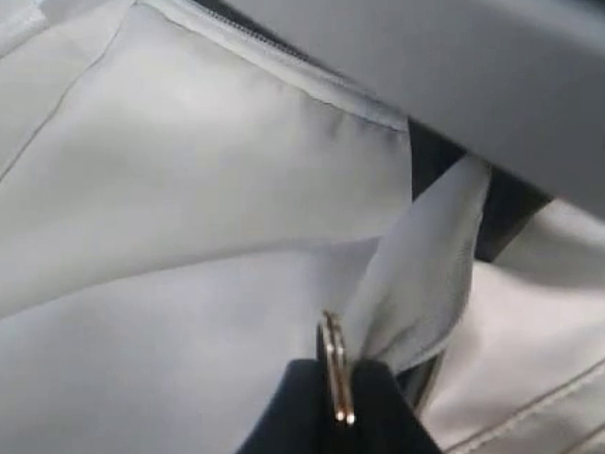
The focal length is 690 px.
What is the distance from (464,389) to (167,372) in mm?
81

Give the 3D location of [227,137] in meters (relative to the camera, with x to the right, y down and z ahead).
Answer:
(-0.025, -0.030, 0.237)

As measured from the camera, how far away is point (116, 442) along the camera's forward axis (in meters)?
0.19

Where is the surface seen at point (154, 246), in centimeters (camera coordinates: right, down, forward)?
(-4.7, 0.6, 22.2)

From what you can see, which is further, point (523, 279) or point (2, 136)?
point (2, 136)

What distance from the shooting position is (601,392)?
0.587 ft

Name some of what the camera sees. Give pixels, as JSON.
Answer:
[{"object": "metal ring", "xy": [334, 347]}]

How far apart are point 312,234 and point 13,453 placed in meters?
0.10

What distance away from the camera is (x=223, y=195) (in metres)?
0.23

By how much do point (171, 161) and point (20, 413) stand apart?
91mm

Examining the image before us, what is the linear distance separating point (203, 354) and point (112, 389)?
0.03 meters

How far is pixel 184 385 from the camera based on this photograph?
0.19 metres

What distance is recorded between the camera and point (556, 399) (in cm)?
18.0

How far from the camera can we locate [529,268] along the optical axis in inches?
7.49

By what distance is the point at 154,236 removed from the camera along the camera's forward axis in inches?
8.81

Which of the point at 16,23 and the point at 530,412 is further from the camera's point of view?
the point at 16,23

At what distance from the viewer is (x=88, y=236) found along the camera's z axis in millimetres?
230
